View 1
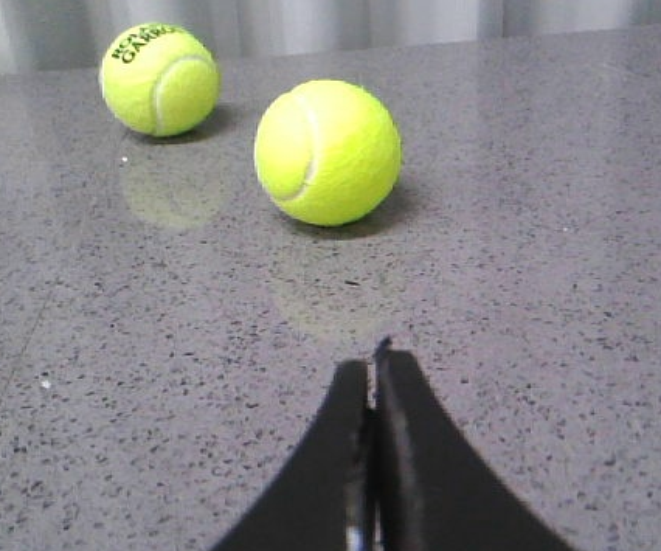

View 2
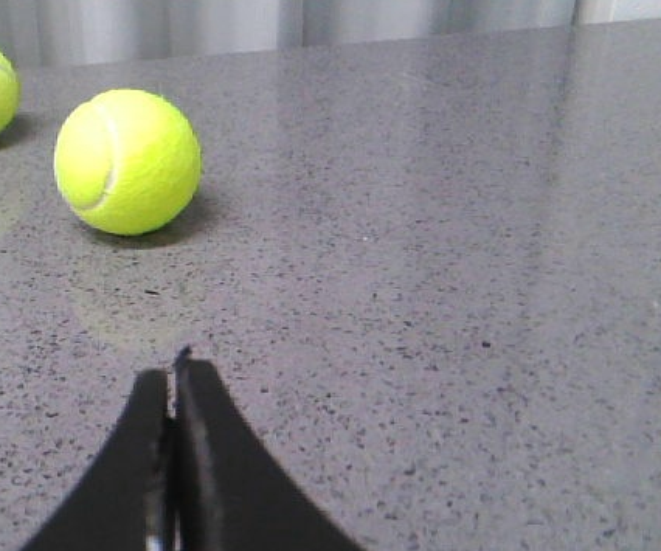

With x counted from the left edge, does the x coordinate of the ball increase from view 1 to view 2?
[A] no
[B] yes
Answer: A
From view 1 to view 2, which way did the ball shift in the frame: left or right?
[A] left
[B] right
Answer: A
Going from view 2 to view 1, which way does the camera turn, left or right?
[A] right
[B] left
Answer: B
